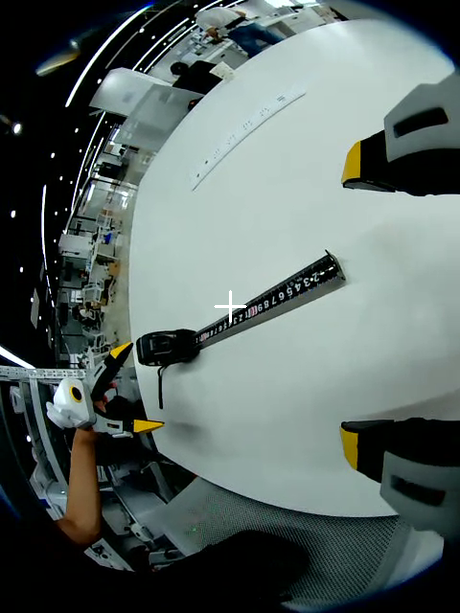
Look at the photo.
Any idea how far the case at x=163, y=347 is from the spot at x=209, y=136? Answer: It comes to 44.4 centimetres.
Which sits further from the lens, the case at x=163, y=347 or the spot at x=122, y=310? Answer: The spot at x=122, y=310, by depth.
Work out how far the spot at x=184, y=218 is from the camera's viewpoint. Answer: The depth is 36.0 centimetres.
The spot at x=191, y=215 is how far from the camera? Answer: About 34.2 centimetres from the camera.
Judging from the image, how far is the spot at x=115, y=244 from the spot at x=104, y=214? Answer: roughly 124.6 centimetres
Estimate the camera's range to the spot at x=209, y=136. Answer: Roughly 33.5 centimetres.
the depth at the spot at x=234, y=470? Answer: 24.2 centimetres.
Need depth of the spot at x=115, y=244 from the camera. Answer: That's 397.6 centimetres.
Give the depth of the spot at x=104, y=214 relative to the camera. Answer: Looks like 412.4 centimetres.
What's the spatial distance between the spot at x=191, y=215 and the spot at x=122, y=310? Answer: approx 371.1 centimetres
